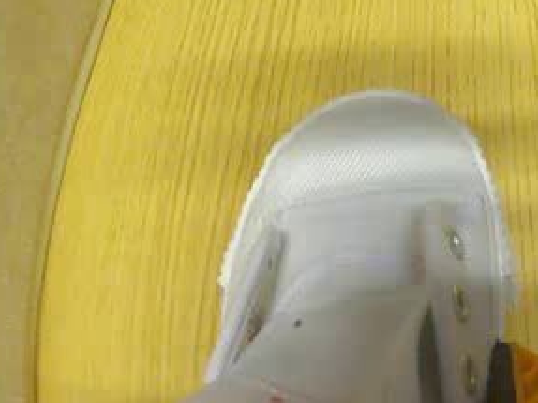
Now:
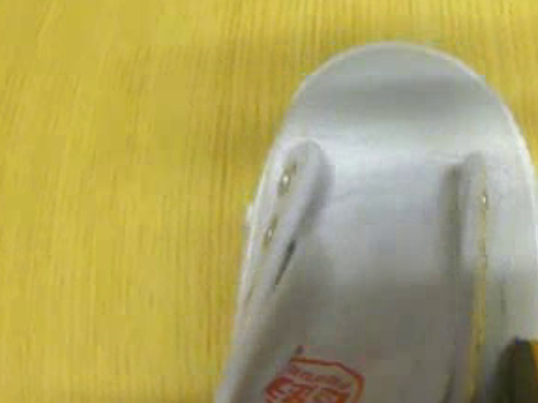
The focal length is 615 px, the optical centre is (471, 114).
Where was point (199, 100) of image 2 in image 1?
[508, 98]
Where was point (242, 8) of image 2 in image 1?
[535, 7]
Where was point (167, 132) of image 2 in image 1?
[475, 129]
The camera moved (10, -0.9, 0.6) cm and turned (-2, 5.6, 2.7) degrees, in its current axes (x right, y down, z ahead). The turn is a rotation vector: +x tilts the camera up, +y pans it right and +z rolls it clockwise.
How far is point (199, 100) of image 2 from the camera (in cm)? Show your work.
In image 1: (508, 98)
Lens distortion: too large to triangulate
Depth ≈ 23.2 cm
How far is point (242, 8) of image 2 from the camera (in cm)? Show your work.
In image 1: (535, 7)
Lens distortion: too large to triangulate
Depth ≈ 25.5 cm
